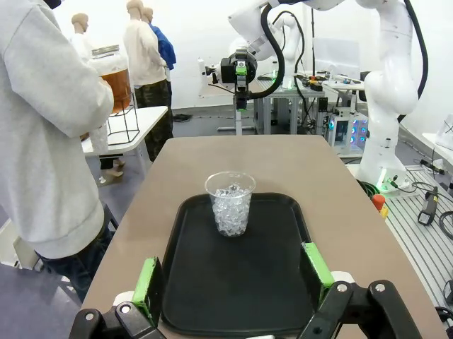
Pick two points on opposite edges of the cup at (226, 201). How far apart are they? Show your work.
Physical size ≈ 12.0 cm
Edge pixels: (219, 232), (233, 172)
Size in pixels = sqrt((233 - 219)^2 + (232 - 172)^2) = 62 px
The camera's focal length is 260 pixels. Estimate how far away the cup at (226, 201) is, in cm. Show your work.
Distance = focal length * physical size / size in pixels = 260 * 12.0 / 62 = 50.3 cm
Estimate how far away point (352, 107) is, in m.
2.44
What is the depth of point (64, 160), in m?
0.46
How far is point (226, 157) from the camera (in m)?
0.79
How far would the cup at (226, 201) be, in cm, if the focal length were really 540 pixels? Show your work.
Distance = focal length * physical size / size in pixels = 540 * 12.0 / 62 = 104.5 cm
